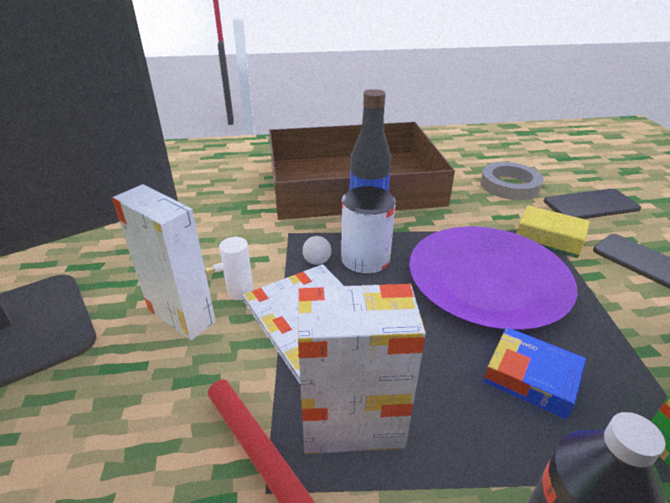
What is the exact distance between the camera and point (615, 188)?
2.928 feet

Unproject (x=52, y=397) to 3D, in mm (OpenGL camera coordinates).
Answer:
(-309, -160, -502)

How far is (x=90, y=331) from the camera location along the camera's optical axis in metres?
0.57

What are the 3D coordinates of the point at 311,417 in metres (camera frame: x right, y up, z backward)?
(-0.021, -0.149, -0.415)

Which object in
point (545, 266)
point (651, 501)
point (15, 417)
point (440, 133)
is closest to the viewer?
point (651, 501)

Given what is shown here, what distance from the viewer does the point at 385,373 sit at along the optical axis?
0.39m

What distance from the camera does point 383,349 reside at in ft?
1.20

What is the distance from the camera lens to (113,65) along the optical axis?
0.49 metres

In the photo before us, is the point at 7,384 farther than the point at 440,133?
No

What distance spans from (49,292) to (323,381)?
45.1cm

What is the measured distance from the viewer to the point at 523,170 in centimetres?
90.5

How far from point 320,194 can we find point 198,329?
316 mm

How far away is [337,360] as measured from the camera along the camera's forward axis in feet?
1.22

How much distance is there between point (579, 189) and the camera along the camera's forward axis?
2.907 feet

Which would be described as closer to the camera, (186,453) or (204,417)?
(186,453)

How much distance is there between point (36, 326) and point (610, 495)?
61.9 cm

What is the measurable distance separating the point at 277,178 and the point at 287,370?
0.47 metres
